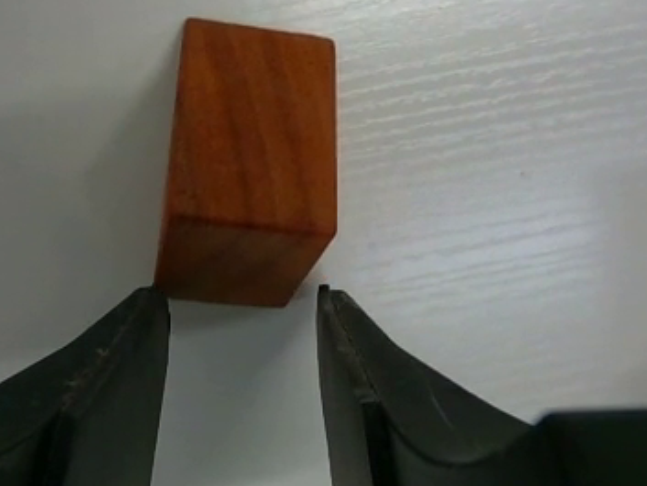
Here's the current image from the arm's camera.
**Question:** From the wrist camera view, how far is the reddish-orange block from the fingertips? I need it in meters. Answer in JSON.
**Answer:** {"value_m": 0.033}

